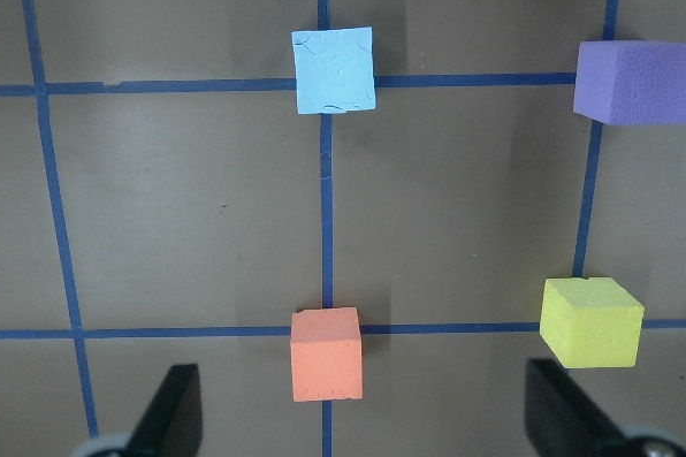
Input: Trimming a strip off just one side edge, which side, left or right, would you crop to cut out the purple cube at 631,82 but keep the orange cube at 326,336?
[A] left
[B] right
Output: [B]
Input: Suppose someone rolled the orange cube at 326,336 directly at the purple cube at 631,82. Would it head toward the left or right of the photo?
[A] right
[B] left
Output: [A]
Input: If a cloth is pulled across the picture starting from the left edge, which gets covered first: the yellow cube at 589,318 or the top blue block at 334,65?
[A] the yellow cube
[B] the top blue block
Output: [B]
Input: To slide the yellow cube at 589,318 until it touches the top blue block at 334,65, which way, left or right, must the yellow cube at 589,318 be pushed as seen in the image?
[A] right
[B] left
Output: [B]
